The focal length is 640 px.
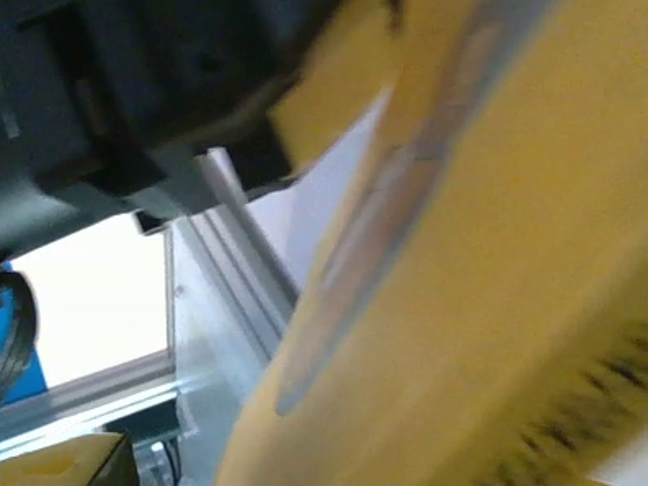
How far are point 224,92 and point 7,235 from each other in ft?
0.20

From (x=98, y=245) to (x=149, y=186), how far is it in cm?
42.6

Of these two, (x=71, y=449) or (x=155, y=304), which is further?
(x=155, y=304)

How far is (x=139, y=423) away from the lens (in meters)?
0.65

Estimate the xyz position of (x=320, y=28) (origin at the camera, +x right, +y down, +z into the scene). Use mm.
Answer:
(0, -27, 81)

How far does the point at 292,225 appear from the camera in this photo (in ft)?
1.00

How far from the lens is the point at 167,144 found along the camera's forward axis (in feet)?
0.30

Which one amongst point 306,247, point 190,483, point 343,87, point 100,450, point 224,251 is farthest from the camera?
point 190,483

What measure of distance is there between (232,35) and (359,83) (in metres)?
0.09

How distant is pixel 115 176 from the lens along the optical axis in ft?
0.32

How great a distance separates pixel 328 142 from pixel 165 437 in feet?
1.93

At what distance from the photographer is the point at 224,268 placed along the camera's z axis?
16.52 inches

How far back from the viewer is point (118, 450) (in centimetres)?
8.4

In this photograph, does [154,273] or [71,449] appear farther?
[154,273]

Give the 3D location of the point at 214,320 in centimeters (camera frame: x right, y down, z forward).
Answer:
(-8.0, 5.7, 46.5)

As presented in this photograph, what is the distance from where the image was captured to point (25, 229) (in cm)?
11.9

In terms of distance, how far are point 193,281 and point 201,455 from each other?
239mm

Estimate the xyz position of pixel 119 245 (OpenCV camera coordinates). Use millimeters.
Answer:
(-167, 2, 513)

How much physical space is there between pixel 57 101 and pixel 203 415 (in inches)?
20.86

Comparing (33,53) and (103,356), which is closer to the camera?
(33,53)

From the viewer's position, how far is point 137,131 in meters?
0.09

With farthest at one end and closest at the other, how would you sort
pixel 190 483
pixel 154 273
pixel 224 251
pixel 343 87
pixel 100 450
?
pixel 190 483 > pixel 154 273 > pixel 224 251 > pixel 343 87 > pixel 100 450

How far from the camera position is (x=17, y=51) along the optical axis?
0.288 ft
